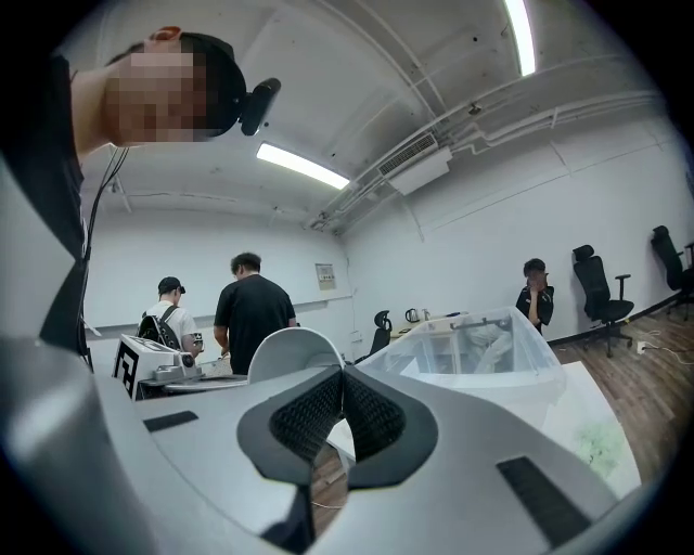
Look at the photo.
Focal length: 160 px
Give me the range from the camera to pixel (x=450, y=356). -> The camera is 70.3 cm from pixel (x=450, y=356).
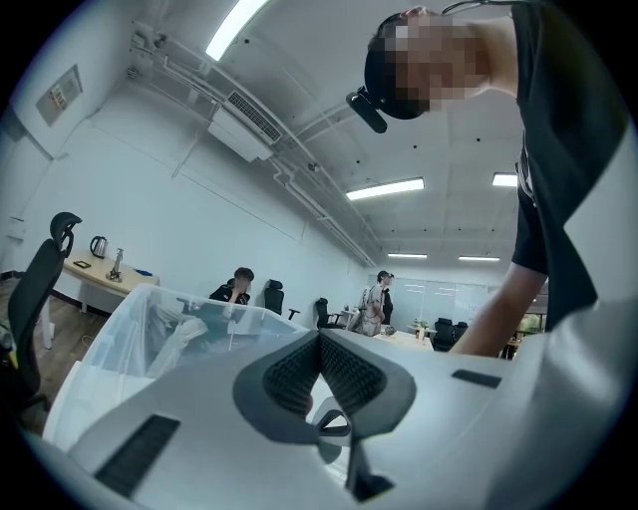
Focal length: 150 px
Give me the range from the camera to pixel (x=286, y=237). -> The camera is 316.8 cm from pixel (x=286, y=237).
